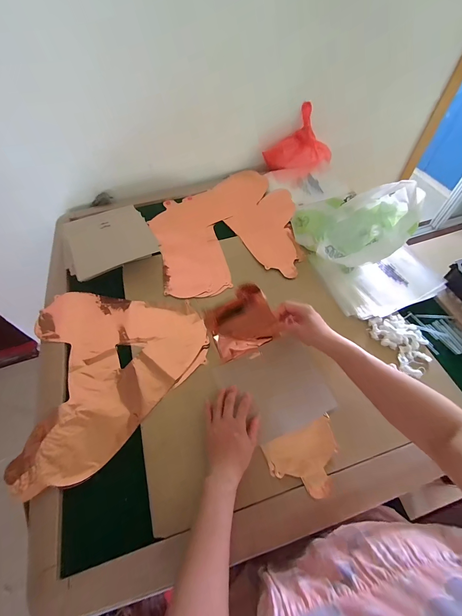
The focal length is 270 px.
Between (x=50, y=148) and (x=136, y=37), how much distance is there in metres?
0.370

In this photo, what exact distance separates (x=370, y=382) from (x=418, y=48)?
4.151ft

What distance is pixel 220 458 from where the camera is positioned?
0.447 metres

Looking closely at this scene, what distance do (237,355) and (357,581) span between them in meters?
0.350

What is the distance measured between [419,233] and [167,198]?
6.123 ft

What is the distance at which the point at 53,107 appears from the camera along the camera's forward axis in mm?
715

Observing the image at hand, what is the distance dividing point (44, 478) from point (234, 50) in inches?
42.86

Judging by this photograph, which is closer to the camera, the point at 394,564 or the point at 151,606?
the point at 394,564

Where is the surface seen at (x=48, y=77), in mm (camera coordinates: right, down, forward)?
(-457, -579, 677)

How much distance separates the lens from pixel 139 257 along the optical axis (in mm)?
717

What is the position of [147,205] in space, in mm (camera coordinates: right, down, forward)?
(-267, -328, 862)

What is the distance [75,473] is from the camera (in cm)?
46.1

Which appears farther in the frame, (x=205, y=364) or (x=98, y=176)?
(x=98, y=176)

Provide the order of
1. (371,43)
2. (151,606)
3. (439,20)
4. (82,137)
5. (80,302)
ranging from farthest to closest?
(371,43), (439,20), (82,137), (80,302), (151,606)

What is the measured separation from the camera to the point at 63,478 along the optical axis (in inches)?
17.82

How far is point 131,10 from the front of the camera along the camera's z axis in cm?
64.9

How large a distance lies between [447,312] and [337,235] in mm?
303

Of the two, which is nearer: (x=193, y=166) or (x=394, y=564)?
(x=394, y=564)

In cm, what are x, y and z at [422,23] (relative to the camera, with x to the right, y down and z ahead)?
(66.0, -98.0, 92.9)

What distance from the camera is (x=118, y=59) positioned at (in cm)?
69.2

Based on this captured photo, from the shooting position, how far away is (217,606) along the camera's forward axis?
33.8 cm

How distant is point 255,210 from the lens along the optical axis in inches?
33.13

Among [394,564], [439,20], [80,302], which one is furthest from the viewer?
[439,20]
